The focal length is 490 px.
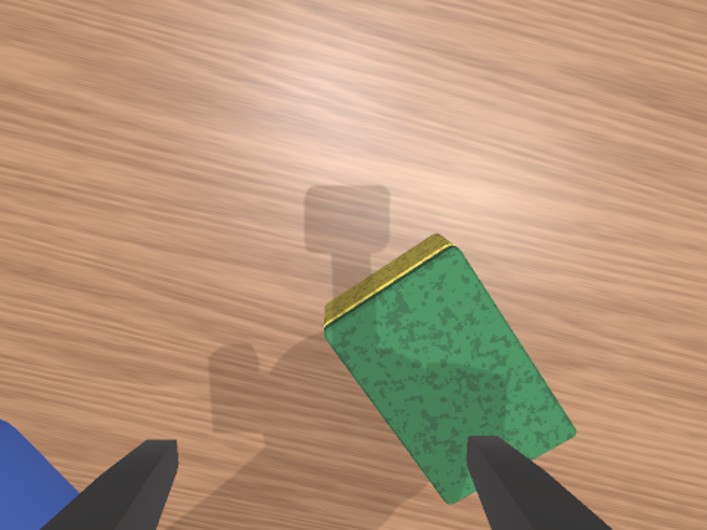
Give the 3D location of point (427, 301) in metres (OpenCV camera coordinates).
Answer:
(0.025, 0.012, 0.169)

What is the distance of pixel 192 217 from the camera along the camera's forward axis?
0.624ft

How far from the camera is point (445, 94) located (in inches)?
7.25

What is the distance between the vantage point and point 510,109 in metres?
0.187

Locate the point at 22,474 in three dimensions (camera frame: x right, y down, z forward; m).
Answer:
(-0.140, 0.089, 0.197)

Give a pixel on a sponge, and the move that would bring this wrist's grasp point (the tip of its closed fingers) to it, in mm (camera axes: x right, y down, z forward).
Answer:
(442, 364), offset (38, -7, 63)

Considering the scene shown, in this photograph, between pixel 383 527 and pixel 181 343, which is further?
pixel 383 527

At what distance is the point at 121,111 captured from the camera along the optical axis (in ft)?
0.590

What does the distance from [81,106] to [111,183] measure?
3.0 cm

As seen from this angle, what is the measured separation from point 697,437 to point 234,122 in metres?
0.236

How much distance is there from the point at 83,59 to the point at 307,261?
0.113 meters

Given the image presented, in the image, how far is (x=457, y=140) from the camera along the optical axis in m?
0.188

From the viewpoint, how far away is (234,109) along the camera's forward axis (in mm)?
182

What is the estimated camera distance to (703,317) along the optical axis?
209mm

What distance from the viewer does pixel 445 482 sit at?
0.607 ft

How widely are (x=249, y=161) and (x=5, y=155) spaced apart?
0.095m

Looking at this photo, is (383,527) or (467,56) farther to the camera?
(383,527)

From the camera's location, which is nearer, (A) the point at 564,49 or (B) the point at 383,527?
(A) the point at 564,49
